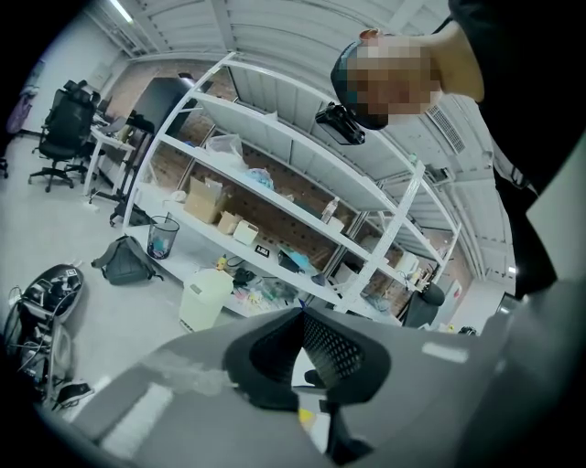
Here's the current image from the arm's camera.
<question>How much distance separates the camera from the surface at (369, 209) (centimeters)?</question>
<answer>approximately 121.6 centimeters</answer>
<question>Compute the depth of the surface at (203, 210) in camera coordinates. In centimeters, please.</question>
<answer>approximately 82.0 centimeters</answer>
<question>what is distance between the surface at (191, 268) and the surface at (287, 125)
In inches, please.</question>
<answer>approximately 64.7 inches</answer>
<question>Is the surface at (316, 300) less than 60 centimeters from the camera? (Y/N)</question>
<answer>N</answer>
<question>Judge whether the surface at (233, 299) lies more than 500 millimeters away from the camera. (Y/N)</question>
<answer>Y</answer>
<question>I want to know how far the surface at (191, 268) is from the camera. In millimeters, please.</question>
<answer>approximately 927 millimeters</answer>
